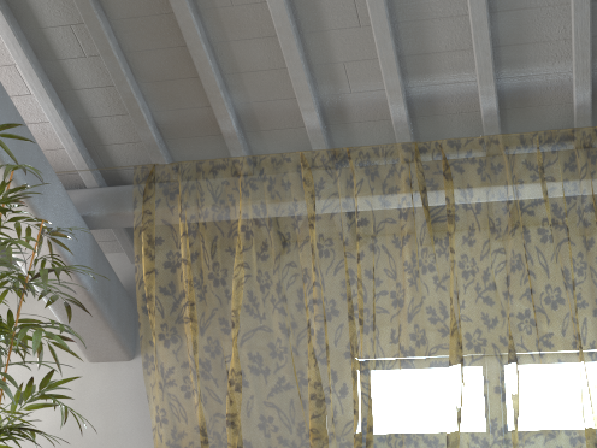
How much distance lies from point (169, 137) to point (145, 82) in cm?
40

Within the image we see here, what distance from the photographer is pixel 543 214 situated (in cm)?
1097

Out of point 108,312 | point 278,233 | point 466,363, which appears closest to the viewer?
point 108,312

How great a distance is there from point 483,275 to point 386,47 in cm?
651

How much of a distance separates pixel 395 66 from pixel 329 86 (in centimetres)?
37

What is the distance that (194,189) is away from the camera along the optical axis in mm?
12163

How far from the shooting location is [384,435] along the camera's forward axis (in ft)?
36.2

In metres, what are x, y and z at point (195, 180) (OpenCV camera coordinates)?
(-1.17, -0.50, 12.11)

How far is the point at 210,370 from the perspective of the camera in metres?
11.9

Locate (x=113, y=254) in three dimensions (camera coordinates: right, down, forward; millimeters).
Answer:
(-1100, 183, 6352)

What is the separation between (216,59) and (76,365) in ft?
7.31

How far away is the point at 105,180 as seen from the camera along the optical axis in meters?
5.81

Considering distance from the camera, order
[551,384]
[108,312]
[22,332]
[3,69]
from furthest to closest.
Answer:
[551,384] → [108,312] → [3,69] → [22,332]

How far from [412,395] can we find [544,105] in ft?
20.4

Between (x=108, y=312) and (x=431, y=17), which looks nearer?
(x=431, y=17)

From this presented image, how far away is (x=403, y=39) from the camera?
483 cm

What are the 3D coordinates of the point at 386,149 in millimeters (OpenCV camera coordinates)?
(953, -798, 11503)

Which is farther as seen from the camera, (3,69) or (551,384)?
(551,384)

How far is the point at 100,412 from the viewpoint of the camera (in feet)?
20.3

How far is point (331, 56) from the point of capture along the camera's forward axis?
16.2ft

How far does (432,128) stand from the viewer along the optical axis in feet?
17.3

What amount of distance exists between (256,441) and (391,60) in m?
7.15

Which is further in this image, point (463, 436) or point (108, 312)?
point (463, 436)
